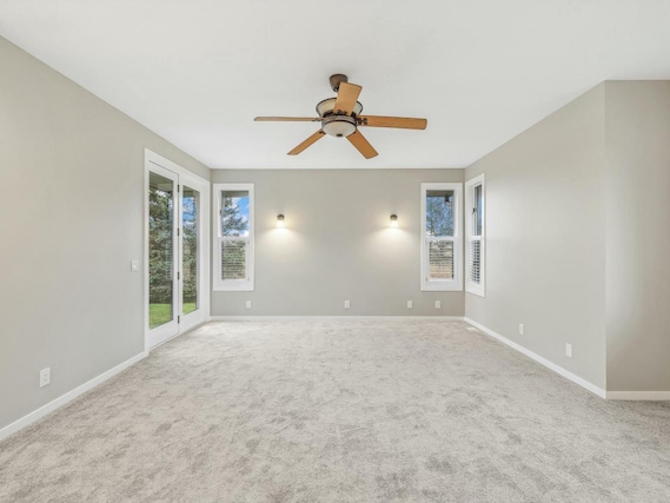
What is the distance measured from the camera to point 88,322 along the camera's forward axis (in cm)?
294

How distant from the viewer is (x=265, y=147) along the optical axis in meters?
4.51

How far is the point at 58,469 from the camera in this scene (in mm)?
1870

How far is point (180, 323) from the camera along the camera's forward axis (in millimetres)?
4847

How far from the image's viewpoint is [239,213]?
5.87m

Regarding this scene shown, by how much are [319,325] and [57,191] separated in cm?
376

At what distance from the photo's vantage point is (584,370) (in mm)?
2923

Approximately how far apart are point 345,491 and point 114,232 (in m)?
3.11

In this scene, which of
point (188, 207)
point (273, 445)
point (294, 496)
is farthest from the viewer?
point (188, 207)

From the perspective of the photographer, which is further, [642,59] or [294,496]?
[642,59]

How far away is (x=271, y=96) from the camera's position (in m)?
2.98

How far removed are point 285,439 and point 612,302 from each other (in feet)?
9.21

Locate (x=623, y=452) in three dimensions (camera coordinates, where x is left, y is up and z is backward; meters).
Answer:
(-1.77, -1.23, -1.98)

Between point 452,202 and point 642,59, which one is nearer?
point 642,59

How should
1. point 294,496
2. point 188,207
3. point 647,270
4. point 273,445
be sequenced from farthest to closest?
point 188,207
point 647,270
point 273,445
point 294,496

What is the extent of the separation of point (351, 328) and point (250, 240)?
2340 millimetres

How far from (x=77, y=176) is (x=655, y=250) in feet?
16.0

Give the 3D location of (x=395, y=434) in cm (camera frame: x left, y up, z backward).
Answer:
(-41, -123, -219)

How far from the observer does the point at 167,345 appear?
431cm

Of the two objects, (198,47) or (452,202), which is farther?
(452,202)

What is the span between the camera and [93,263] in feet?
9.84

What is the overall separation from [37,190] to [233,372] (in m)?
2.24

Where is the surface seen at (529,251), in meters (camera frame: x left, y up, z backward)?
(-2.26, 0.00, -3.76)
